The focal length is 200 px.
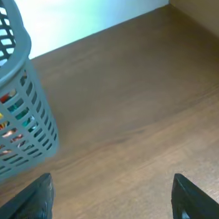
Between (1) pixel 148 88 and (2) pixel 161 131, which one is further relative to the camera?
(1) pixel 148 88

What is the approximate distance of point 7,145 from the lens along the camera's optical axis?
1.104ft

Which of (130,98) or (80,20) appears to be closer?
(130,98)

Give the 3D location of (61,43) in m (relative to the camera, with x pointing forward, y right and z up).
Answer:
(0.693, -0.163, 0.226)

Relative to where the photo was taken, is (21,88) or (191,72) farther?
(191,72)

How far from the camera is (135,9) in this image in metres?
0.721

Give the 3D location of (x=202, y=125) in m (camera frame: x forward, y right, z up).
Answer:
(0.464, 0.216, -0.038)

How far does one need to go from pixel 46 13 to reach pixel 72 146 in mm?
402

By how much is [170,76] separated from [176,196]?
511 mm

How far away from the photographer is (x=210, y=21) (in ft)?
2.088

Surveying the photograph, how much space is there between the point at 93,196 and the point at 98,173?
4.8 centimetres

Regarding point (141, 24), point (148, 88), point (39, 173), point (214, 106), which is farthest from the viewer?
point (141, 24)

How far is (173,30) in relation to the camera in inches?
26.53

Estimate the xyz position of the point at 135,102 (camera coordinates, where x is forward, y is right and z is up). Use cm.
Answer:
(52.7, 6.7, 1.9)

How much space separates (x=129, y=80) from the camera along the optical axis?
0.571 meters

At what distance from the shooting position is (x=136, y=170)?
0.425 m

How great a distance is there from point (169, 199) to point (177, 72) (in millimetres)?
341

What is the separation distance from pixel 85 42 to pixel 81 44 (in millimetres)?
16

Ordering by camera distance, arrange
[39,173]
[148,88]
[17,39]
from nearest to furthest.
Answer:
[17,39]
[39,173]
[148,88]

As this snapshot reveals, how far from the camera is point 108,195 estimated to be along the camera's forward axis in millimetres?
403

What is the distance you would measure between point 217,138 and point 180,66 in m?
0.236

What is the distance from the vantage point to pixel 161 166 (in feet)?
1.387

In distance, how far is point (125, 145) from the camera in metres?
0.459
